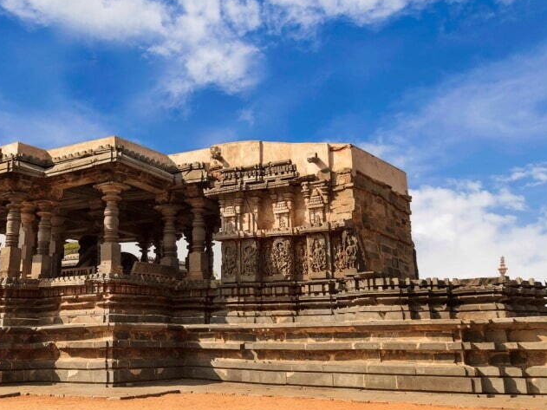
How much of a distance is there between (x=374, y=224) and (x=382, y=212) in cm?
77

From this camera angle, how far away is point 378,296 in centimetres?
1439

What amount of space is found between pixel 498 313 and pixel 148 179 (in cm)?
1047

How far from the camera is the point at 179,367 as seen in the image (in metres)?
16.3

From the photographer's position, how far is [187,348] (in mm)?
16372

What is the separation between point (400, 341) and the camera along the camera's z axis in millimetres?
13535

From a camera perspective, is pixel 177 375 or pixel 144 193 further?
pixel 144 193

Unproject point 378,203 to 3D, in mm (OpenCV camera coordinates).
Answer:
(3158, -57, 18550)

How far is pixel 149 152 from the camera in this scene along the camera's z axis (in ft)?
64.1

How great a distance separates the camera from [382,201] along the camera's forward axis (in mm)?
18750

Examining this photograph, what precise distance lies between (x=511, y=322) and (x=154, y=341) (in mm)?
8650

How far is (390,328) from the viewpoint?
45.0 ft

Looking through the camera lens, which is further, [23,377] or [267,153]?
[267,153]

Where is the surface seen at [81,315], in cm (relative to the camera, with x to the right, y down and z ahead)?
(-526, 305, 1623)

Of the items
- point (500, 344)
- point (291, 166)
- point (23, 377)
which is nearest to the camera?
point (500, 344)

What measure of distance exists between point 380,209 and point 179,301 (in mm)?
6661

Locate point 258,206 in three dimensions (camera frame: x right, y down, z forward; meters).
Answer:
(-0.45, 0.05, 18.25)

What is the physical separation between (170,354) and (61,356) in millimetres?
2885

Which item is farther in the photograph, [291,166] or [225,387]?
[291,166]

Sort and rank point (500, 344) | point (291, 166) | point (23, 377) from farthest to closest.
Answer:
point (291, 166), point (23, 377), point (500, 344)

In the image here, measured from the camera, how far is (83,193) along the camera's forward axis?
2079 centimetres

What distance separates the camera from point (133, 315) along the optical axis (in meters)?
16.3

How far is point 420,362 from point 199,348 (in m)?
5.87
